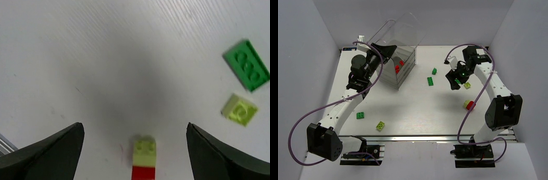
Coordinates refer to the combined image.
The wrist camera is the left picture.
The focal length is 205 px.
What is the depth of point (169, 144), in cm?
32.1
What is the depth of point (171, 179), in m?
0.350
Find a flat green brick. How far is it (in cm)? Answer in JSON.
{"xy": [247, 65], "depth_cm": 26.0}
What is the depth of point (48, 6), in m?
0.248
